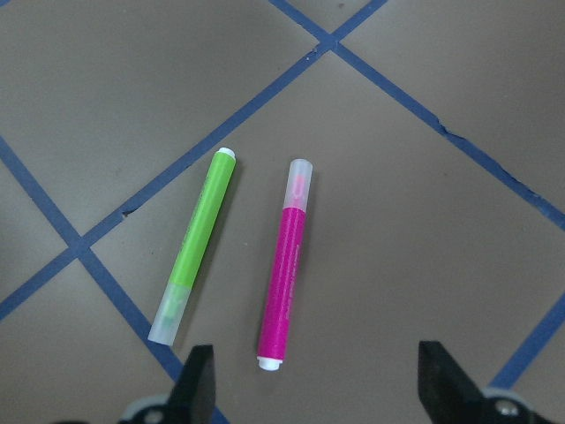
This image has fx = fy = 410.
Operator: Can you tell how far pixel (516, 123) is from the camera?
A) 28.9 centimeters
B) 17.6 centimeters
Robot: A) 28.9 centimeters
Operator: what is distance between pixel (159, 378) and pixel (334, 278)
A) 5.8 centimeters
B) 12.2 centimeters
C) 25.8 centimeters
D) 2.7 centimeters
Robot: B) 12.2 centimeters
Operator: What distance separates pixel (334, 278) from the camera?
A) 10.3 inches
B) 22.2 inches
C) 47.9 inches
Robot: A) 10.3 inches
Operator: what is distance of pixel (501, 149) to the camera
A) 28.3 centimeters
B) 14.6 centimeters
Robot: A) 28.3 centimeters
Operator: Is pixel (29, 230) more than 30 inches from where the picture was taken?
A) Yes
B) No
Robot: B) No
